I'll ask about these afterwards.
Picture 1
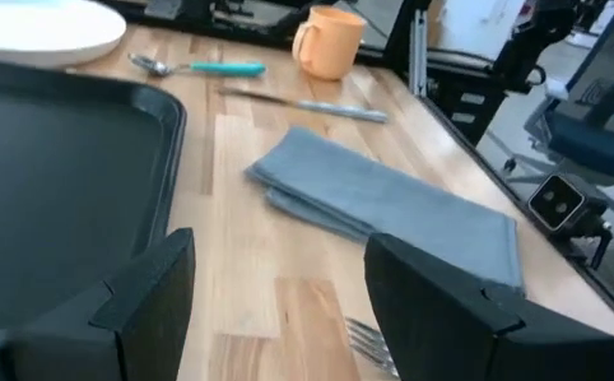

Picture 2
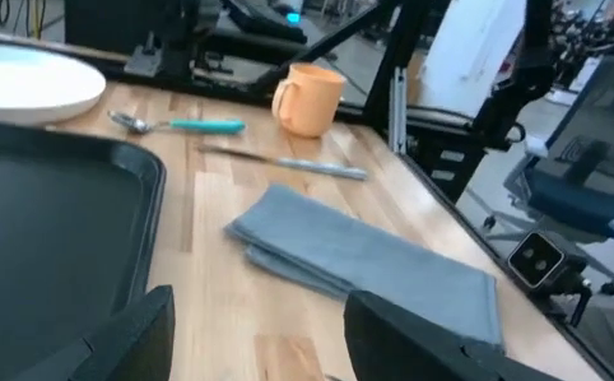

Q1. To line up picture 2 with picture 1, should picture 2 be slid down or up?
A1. up

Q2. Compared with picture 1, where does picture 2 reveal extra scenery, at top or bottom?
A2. top

